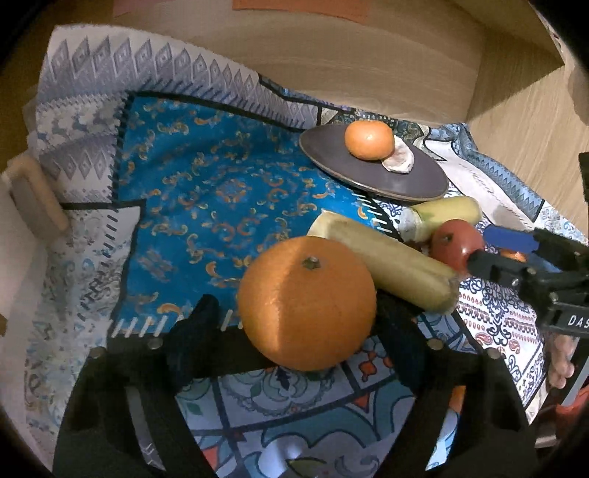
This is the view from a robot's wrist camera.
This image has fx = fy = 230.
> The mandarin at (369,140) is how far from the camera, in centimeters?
23.2
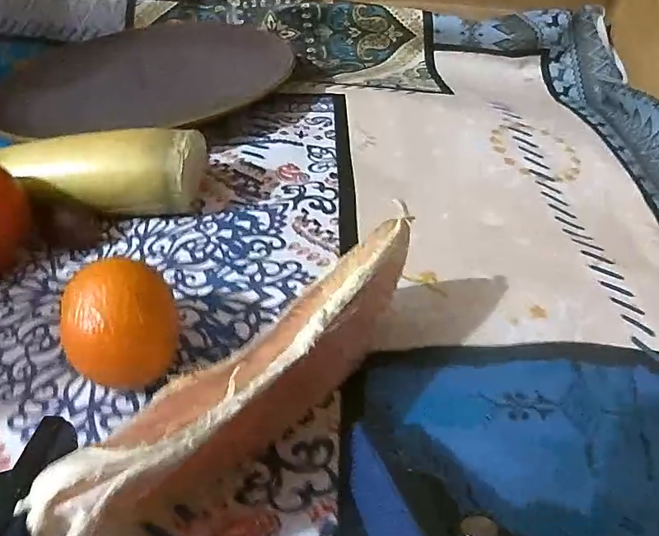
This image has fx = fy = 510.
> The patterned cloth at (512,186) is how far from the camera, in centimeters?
23.1
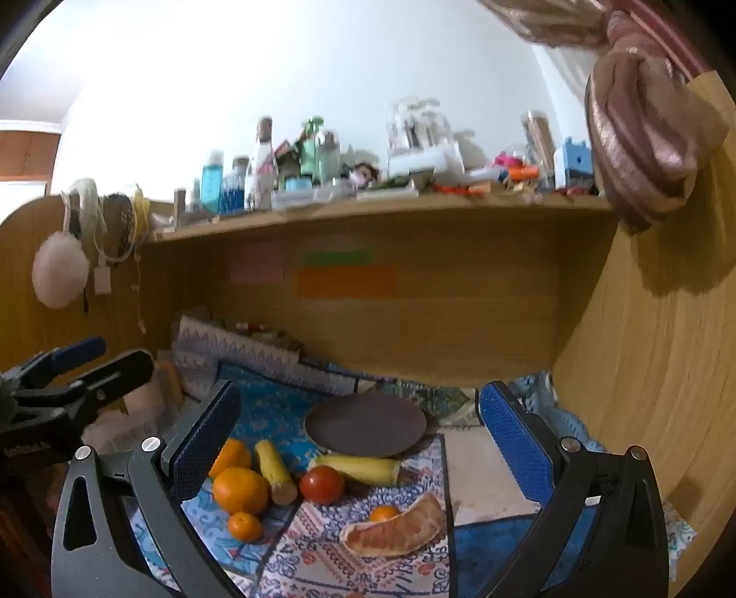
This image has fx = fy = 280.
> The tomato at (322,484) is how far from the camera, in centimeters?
26.1
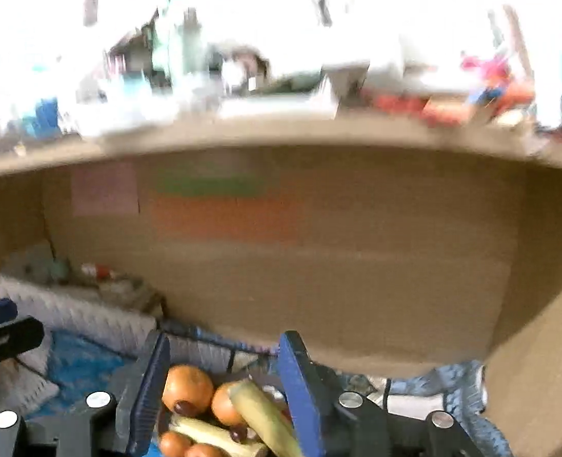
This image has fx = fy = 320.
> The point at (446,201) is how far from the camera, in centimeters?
35.7
